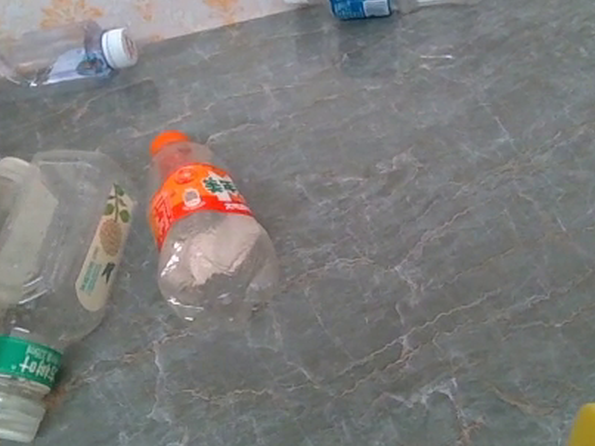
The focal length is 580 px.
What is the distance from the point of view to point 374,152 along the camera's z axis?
0.39 metres

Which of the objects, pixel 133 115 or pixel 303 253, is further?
pixel 133 115

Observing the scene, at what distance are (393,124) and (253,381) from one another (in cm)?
20.2

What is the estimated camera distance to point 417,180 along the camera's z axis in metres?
0.37

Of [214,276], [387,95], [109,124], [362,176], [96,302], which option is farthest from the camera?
[109,124]

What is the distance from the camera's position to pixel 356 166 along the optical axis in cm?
38.6

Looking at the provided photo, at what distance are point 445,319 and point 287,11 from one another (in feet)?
1.11

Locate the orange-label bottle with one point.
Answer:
[200,234]

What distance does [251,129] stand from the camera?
43.0 cm

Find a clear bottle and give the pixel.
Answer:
[37, 59]

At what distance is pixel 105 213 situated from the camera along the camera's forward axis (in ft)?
1.12

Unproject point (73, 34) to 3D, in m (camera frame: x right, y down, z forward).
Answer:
(-0.195, -0.164, 0.491)

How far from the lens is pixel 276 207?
1.238 ft

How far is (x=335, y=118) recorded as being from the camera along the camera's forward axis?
0.42m

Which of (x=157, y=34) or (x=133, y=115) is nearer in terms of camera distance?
(x=133, y=115)

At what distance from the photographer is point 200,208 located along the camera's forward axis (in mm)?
309

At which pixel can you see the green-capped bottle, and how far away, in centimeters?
[68,254], 31.9 centimeters

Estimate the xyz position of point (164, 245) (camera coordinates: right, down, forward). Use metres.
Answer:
(-0.071, 0.012, 0.306)

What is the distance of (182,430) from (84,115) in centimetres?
29.8

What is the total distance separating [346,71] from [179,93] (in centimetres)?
13.9
